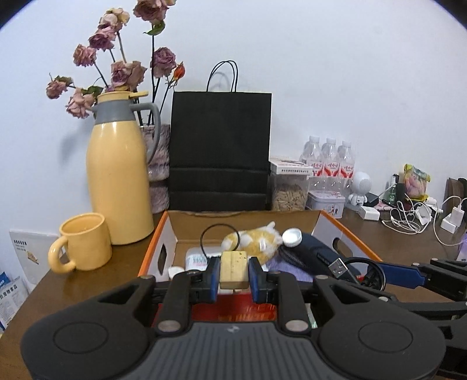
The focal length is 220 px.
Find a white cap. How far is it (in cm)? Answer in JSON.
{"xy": [292, 237], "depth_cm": 31.0}
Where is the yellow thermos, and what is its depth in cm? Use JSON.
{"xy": [116, 181], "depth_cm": 36.9}
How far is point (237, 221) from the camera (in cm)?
42.9
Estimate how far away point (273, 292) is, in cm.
9.5
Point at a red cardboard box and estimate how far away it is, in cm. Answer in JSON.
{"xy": [344, 230], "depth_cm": 35.8}
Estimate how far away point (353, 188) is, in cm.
65.6
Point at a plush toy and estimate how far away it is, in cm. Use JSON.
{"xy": [257, 242], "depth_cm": 30.0}
